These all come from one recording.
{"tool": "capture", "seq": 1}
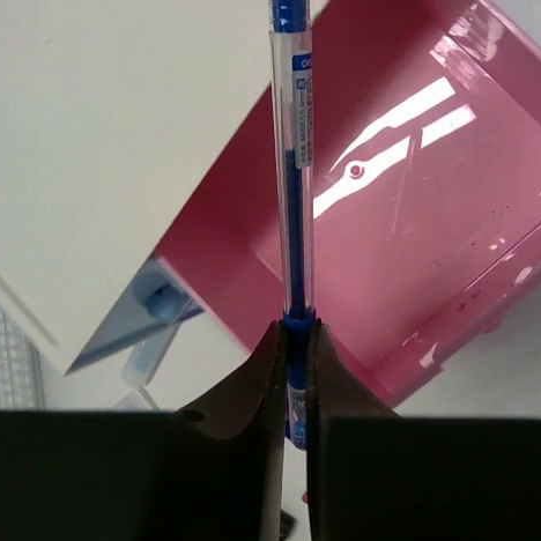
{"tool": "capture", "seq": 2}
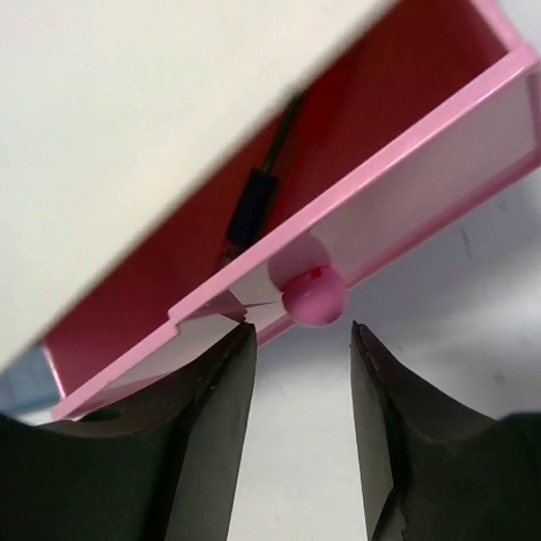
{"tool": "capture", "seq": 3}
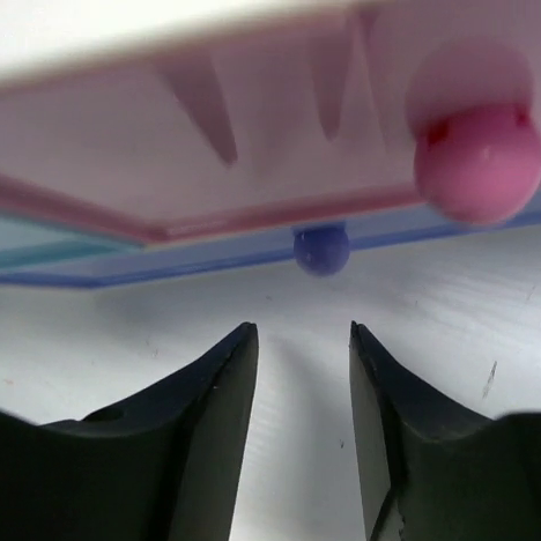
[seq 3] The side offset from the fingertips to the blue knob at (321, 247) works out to 6 millimetres right.
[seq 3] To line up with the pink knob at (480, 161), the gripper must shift right.
